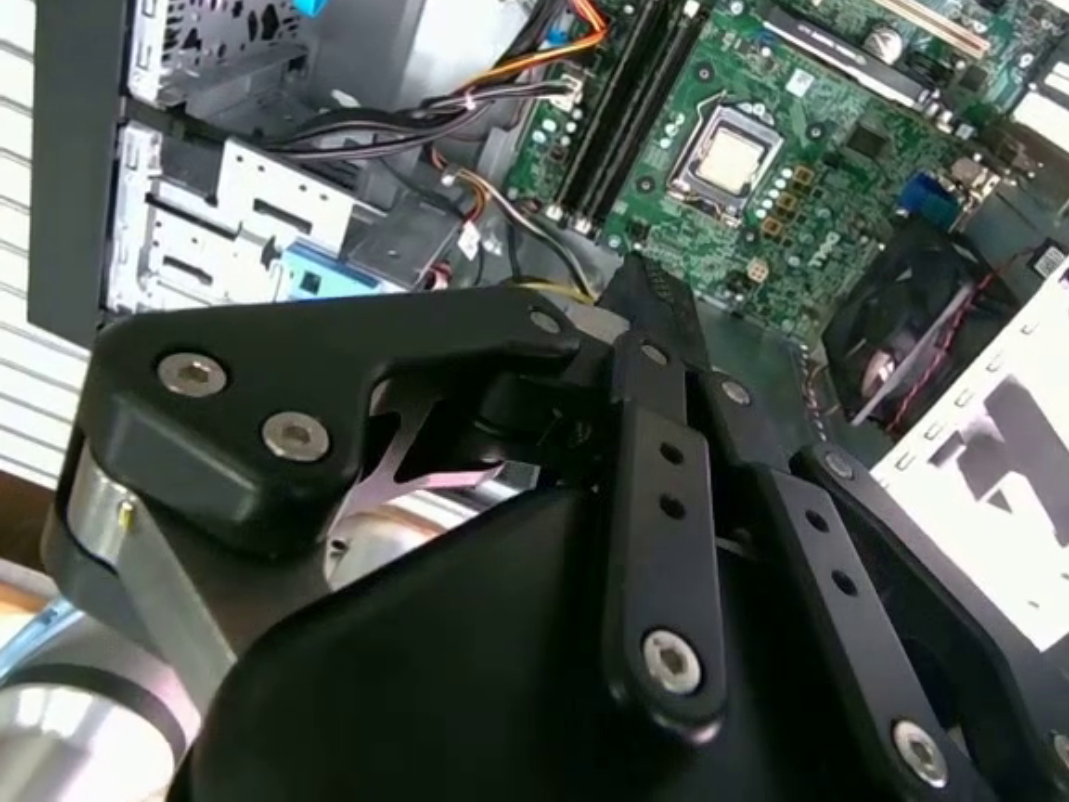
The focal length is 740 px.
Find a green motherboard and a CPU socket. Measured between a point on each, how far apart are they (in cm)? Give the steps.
Green motherboard: at (806, 225), depth ≈ 46.5 cm
CPU socket: at (728, 156), depth ≈ 44.1 cm
Offset across the image ≈ 6.5 cm
Depth offset = 46.5 − 44.1 = 2.4 cm
Total distance = √(offset across the image² + depth offset²) = √(6.5² + 2.4²) = 6.9 cm
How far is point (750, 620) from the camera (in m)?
0.08
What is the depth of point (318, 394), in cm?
8.1
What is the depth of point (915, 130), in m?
0.43
